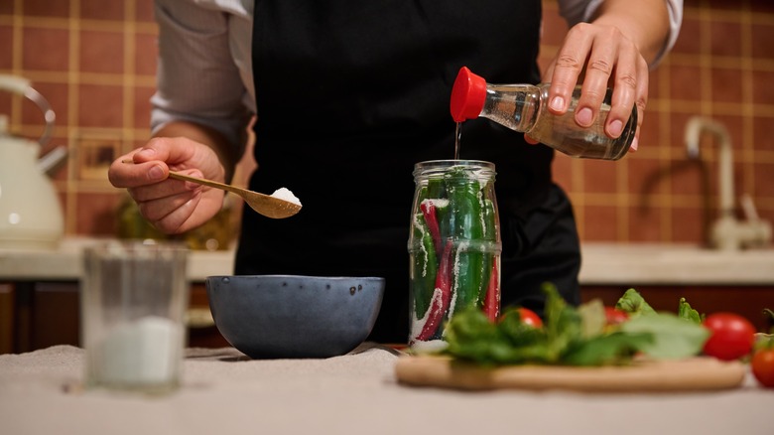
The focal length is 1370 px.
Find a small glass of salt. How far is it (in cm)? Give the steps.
Pixel: (134, 314)
Edges: (132, 389), (136, 240)
Apparent size = √((136 - 132)² + (389 - 240)²) = 149 px
True size ≈ 9.5 cm
Depth = focal length × true size / apparent size = 1370 × 9.5 / 149 = 87.3 cm
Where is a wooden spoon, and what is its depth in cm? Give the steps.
Pixel: (248, 196)
Edges: (125, 160), (298, 212)
Apparent size = √((298 - 125)² + (212 - 160)²) = 181 px
True size ≈ 16.9 cm
Depth = focal length × true size / apparent size = 1370 × 16.9 / 181 = 127.9 cm
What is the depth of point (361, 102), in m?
1.444
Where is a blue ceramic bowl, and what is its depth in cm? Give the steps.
Pixel: (295, 313)
Edges: (211, 311), (378, 313)
Apparent size = √((378 - 211)² + (313 - 311)²) = 167 px
True size ≈ 13.6 cm
Depth = focal length × true size / apparent size = 1370 × 13.6 / 167 = 111.6 cm
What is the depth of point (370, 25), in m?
1.441
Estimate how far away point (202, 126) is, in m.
1.572
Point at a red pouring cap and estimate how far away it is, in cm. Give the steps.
Pixel: (467, 95)
Edges: (463, 120), (469, 70)
Apparent size = √((469 - 463)² + (120 - 70)²) = 50 px
True size ≈ 4.4 cm
Depth = focal length × true size / apparent size = 1370 × 4.4 / 50 = 120.6 cm
